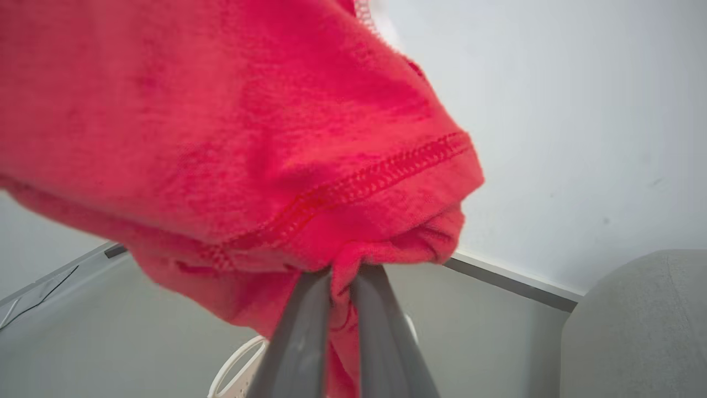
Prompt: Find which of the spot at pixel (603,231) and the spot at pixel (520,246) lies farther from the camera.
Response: The spot at pixel (520,246).

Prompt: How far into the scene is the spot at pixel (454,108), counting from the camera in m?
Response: 0.516 m.

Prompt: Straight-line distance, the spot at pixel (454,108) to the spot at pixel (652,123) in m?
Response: 0.293 m.

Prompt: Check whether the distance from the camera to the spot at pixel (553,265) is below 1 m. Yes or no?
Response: Yes.

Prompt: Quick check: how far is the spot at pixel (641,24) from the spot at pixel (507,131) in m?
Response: 0.213 m.

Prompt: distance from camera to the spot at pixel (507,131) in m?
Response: 0.485 m.

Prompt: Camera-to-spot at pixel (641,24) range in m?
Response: 0.325 m.

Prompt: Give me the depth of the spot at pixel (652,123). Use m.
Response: 0.368 m.

